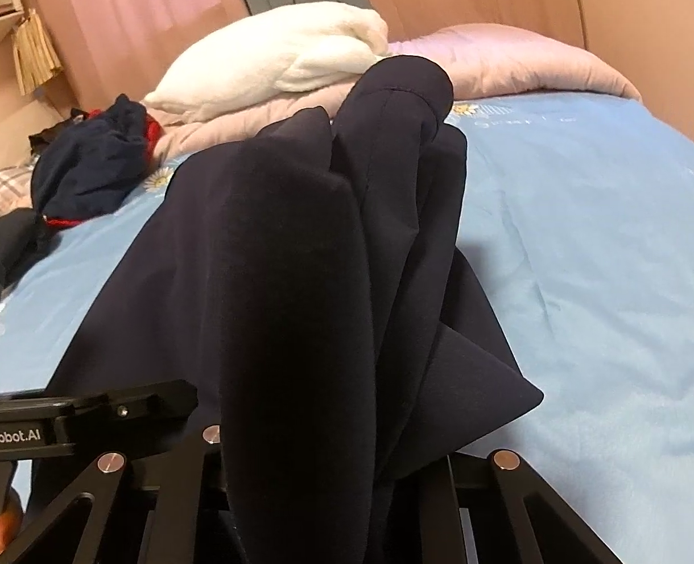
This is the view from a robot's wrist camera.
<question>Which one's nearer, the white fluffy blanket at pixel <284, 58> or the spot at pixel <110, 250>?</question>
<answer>the spot at pixel <110, 250></answer>
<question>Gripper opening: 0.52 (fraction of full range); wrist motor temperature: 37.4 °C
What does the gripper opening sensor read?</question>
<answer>The gripper opening reads 0.52 of its full range.</answer>
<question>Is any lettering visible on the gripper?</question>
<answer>Yes, part of a label ending in "obot.AI" can be seen on it.</answer>
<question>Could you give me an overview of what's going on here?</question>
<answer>A black gripper is at a bed, with a bunched-up piece of dark fabric filling the middle of the view. The bed has a light blue cover, with pale pink and white bedding at the far end. More dark clothing or fabric lies off to the left.</answer>
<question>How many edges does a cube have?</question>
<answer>Twelve edges</answer>
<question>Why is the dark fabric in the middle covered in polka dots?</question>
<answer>It isn't; it's plain.</answer>
